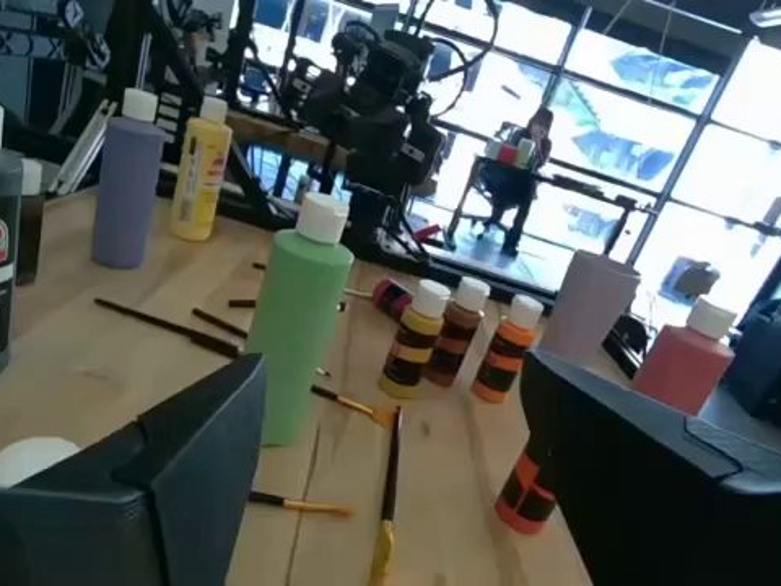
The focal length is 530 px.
Which side of the frame should the arm head for if it wants to touch the small blue bottle located at [134, 145]: right or left?
(A) left (B) right
Answer:
(A) left
If the arm jogs its gripper a bit to the left in the camera image, does that move it toward or away from the small blue bottle located at [134, 145]?
(A) toward (B) away from
Answer:
(A) toward
Which thirds line would the pink bottle located at [687, 360] have to cross the centre of the frame to reach: right or left?
(A) right (B) left
Answer:
(B) left
